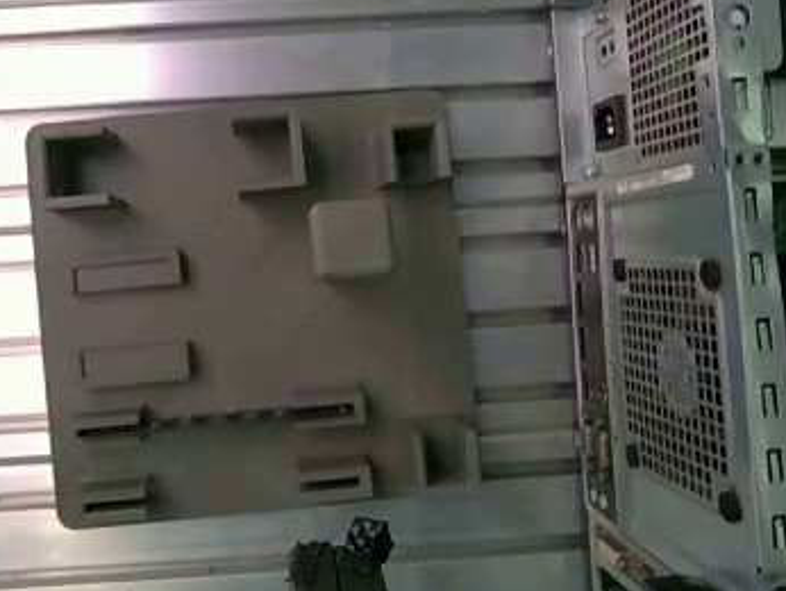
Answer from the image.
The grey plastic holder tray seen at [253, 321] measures 0.22 meters across.
